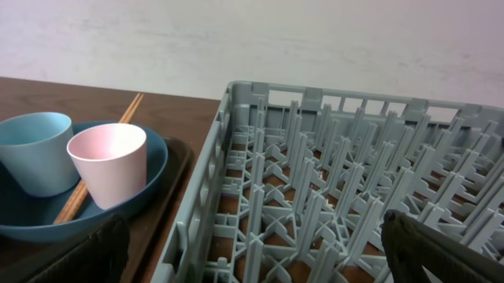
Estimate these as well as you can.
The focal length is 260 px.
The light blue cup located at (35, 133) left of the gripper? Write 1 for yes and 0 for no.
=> 1
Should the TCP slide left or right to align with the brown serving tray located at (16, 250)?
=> left
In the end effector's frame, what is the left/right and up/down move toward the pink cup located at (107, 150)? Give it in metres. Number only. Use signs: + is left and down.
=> (+0.172, +0.066)
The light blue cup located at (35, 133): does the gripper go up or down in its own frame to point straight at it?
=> down
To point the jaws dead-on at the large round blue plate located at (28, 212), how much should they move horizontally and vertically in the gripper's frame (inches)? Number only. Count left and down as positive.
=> (+9.8, +4.8)
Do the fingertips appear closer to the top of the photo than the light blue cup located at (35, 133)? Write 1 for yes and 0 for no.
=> 0
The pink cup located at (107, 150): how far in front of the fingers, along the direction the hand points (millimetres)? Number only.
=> 199
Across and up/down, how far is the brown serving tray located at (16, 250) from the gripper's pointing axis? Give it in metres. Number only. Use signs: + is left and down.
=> (+0.231, +0.132)
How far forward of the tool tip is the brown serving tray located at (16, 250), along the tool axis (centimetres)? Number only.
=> 11.0
